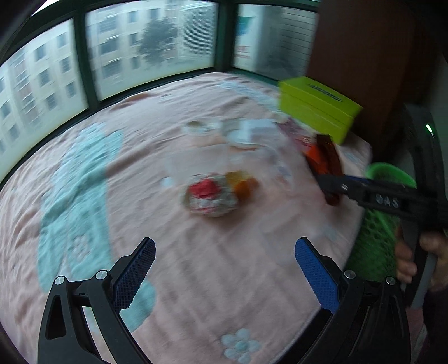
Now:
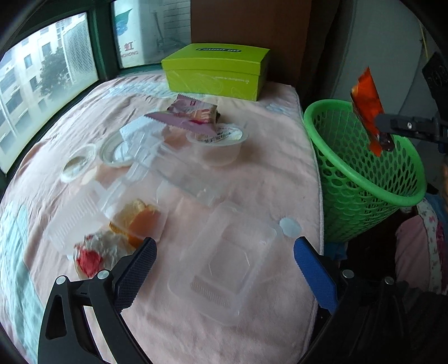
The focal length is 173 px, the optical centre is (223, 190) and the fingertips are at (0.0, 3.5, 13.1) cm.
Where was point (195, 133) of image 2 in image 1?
[299, 148]
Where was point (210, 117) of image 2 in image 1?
[310, 143]
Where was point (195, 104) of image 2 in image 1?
[300, 129]
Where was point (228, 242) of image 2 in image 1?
[293, 222]
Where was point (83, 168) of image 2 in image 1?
[207, 132]
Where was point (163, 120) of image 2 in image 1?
[285, 131]
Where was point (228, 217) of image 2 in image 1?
[298, 209]
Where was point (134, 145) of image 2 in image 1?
[254, 137]
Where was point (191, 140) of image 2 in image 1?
[293, 152]
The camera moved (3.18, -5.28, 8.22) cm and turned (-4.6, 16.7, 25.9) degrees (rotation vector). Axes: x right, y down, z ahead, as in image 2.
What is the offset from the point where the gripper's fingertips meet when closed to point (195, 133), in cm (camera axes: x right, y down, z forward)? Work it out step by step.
Same point in image 1: (299, 148)
Lens distortion: too large to triangulate
Depth ≈ 18.8 cm
Right of the camera ≈ -3.2 cm
Down from the camera ≈ -6.5 cm
Offset = (right, down, depth) - fingertips = (-3.2, -6.5, 18.8) - (0.0, 3.5, 13.1) = (-3.2, -10.0, 5.7) cm
Would the fingertips close on that exact spot? no
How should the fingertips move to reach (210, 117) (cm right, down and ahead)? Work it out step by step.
Same point in image 1: (310, 143)
Lens distortion: too large to triangulate
Depth ≈ 19.2 cm
Right of the camera ≈ -1.5 cm
Down from the camera ≈ -8.7 cm
Offset = (right, down, depth) - fingertips = (-1.5, -8.7, 19.2) - (0.0, 3.5, 13.1) = (-1.5, -12.2, 6.1) cm
Would the fingertips close on that exact spot? no
